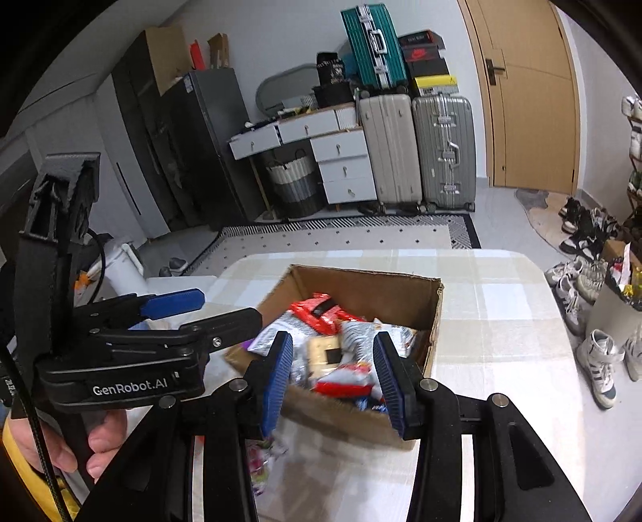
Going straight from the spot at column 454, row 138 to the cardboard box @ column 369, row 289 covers 153 centimeters.
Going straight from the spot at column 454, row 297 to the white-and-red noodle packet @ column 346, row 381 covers 27 centimeters.
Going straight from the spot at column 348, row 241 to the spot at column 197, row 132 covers 169 centimeters.
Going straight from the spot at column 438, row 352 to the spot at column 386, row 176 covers 157 centimeters.
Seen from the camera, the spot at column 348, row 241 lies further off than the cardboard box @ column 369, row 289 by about 129 centimeters.
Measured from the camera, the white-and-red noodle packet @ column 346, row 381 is 20 centimeters away.
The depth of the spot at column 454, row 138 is 128 centimeters.
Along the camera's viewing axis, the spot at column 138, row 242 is 285 centimeters out.
